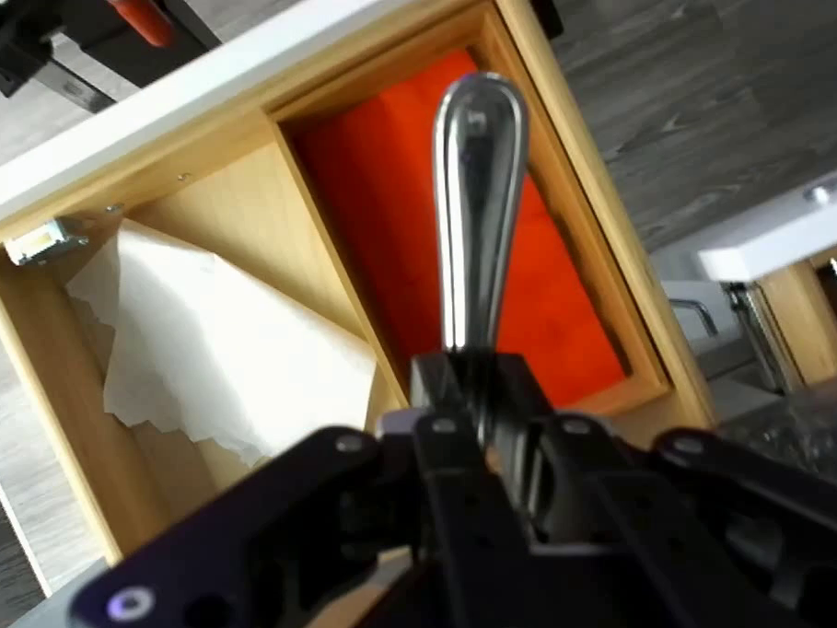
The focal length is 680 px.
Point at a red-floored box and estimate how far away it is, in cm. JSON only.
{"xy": [370, 184], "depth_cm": 46.6}
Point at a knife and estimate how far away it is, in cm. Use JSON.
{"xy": [481, 208], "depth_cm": 15.6}
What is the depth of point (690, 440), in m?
0.122
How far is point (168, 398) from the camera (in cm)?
50.1
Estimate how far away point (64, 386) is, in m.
0.457
